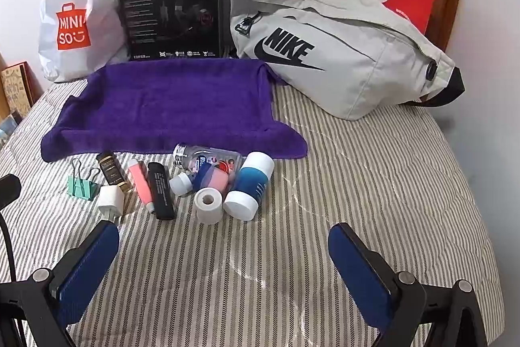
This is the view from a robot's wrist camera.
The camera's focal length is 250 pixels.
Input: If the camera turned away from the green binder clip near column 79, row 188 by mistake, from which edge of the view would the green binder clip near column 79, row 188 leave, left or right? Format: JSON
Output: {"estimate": "left"}
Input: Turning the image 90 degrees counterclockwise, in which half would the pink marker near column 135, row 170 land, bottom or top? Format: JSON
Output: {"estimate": "bottom"}
